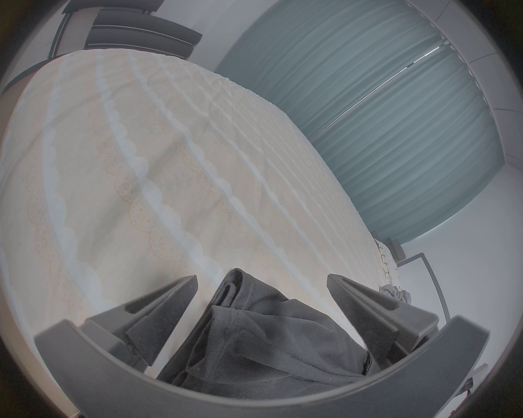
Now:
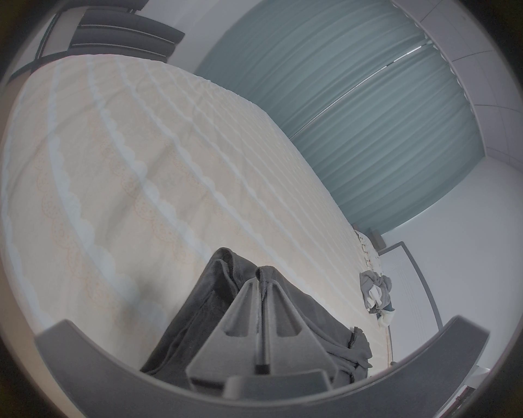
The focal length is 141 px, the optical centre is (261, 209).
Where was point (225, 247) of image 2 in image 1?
[239, 268]
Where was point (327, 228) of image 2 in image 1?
[349, 238]
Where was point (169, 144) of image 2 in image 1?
[179, 139]
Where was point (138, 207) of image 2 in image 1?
[133, 214]
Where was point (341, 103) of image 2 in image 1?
[362, 105]
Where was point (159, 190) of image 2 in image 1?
[161, 193]
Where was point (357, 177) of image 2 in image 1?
[378, 183]
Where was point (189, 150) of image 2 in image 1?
[203, 146]
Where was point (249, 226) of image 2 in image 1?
[270, 239]
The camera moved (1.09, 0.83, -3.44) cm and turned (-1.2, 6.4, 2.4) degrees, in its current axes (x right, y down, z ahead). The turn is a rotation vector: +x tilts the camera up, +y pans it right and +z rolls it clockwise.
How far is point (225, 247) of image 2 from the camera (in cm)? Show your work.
Match in image 1: (239, 268)
Lens distortion: small
With the camera's turn undone = (239, 268) rotated by (1.2, -6.4, -2.4) degrees = (225, 267)
Shift in y = 267 − 247 = 20 px
Pixels from centre = 267 − 209 = 58 px
Depth = (focal length × move down − pixels from centre × move ahead) ÷ shift = (141 × 0.83 − 58 × (-3.44)) ÷ 20 = (117.03 − (-199.52)) ÷ 20 = 316.55 ÷ 20 = 15.8 cm
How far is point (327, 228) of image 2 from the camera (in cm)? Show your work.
Match in image 1: (349, 238)
Lens distortion: too large to triangulate
Depth ≈ 53.9 cm
